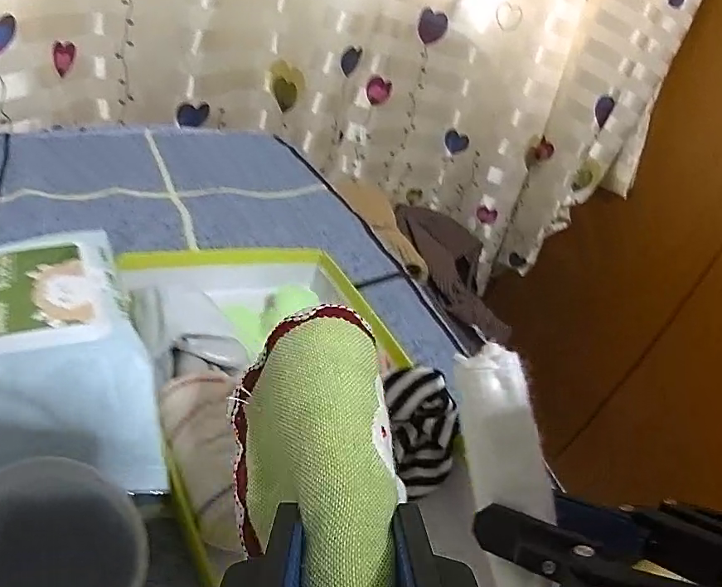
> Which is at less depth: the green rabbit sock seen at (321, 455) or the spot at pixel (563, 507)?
the green rabbit sock seen at (321, 455)
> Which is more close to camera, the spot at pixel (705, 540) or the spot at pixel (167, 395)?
the spot at pixel (705, 540)
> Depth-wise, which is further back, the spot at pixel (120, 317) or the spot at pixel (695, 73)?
the spot at pixel (695, 73)
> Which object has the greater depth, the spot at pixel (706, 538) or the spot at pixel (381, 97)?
the spot at pixel (381, 97)
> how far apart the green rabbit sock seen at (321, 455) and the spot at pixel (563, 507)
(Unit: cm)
12.3 cm
